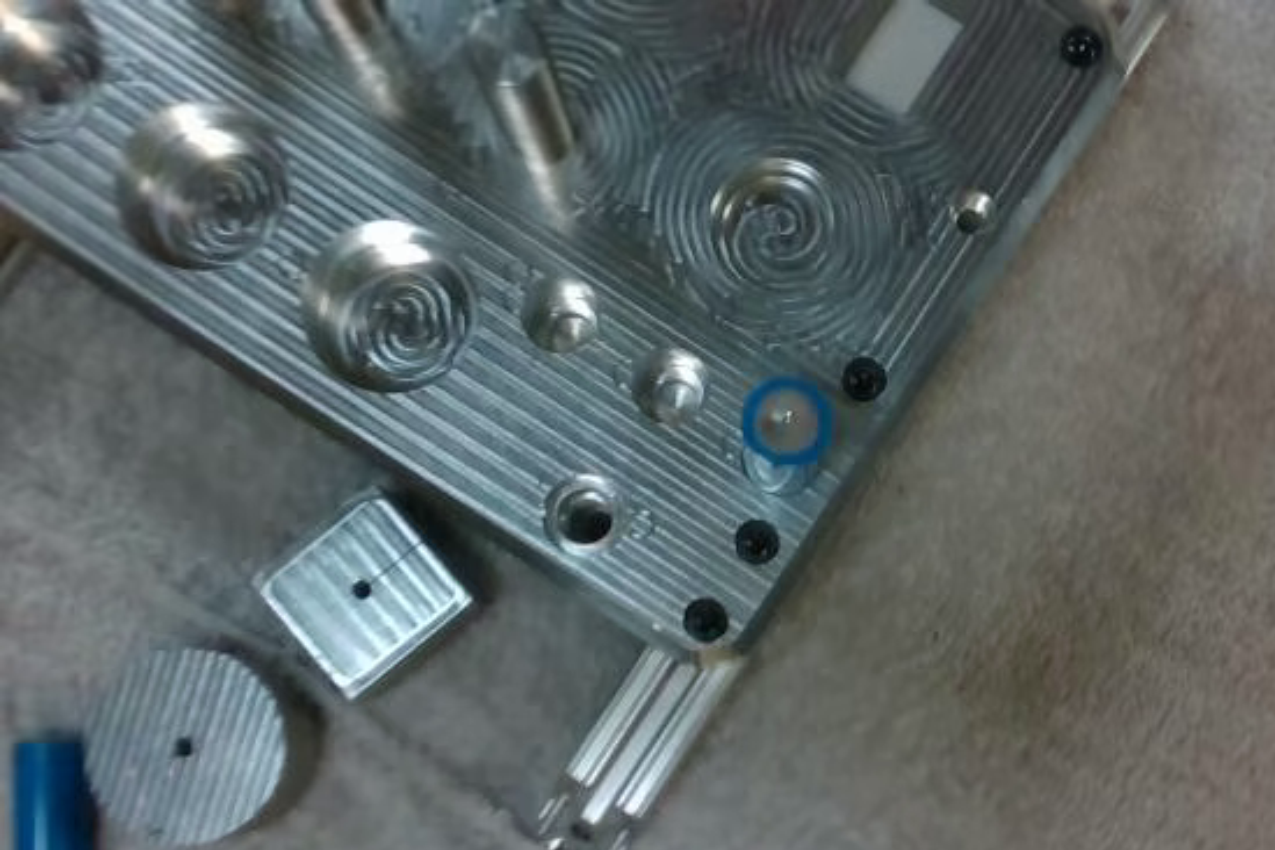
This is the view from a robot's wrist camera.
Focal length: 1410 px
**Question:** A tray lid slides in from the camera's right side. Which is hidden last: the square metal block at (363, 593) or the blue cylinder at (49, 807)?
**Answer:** the blue cylinder

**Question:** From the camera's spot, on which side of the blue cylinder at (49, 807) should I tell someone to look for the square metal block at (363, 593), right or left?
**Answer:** right

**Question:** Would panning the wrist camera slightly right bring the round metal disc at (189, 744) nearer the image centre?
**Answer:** no

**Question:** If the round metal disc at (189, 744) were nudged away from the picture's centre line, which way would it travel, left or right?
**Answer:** left

